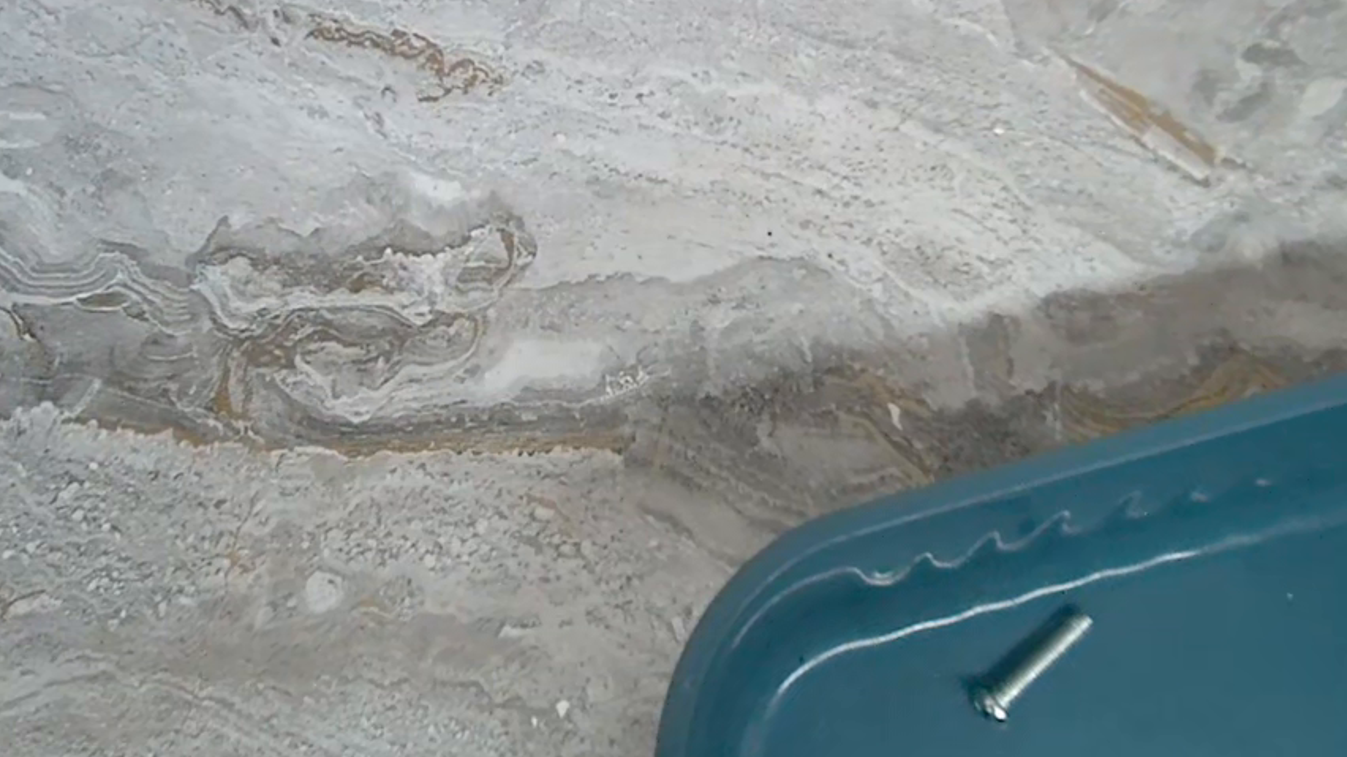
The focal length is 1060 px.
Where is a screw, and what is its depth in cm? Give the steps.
Pixel: (1011, 678)
Endpoints: (979, 710), (1074, 608)
Size in the image = √((1074 − 979)² + (710 − 608)²) = 139 px
True size ≈ 3.2 cm
Distance from the camera = focal length × true size ÷ size in the image = 1060 × 3.2 ÷ 139 = 24.4 cm
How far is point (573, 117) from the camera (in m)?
0.326
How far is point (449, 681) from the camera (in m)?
0.266
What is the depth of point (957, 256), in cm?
29.3
